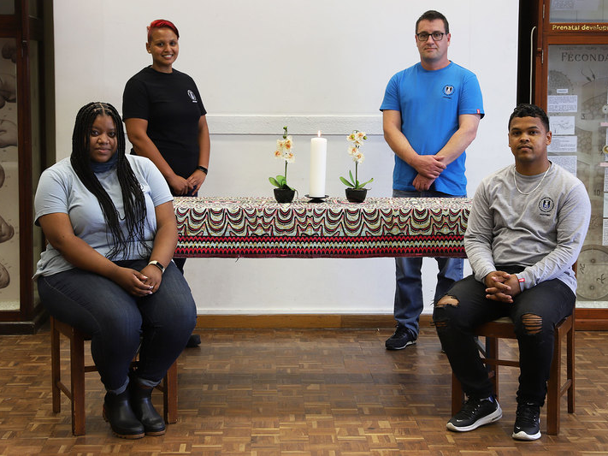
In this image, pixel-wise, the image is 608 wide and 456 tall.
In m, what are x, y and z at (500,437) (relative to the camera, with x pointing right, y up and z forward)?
(0.68, -0.72, 2.61)

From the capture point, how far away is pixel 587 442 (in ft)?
8.40

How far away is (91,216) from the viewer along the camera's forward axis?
2582mm

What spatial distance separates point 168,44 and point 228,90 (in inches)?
30.5

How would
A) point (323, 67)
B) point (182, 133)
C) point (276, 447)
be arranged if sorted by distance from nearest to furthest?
point (276, 447) < point (182, 133) < point (323, 67)

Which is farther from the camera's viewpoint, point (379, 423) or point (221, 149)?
point (221, 149)

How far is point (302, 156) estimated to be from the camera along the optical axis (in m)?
4.24

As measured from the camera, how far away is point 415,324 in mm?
3830

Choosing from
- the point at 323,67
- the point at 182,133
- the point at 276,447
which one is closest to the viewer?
the point at 276,447

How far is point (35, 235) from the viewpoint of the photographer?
14.2 feet

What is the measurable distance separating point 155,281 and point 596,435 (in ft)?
5.28

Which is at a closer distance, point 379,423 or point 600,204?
point 379,423

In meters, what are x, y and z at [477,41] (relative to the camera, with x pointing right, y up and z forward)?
(0.96, 1.03, 4.20)

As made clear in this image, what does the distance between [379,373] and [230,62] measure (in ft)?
6.25

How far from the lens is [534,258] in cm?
269

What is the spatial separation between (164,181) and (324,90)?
1678 mm

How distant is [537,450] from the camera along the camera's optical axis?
249 centimetres

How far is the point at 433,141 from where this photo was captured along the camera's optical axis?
11.7 feet

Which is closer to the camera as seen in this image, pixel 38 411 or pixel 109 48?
pixel 38 411

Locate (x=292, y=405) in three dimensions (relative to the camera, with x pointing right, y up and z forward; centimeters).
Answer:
(-5, -69, 294)

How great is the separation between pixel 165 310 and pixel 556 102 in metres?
2.69

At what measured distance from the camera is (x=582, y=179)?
14.0 ft

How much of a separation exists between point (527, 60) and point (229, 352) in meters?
2.46
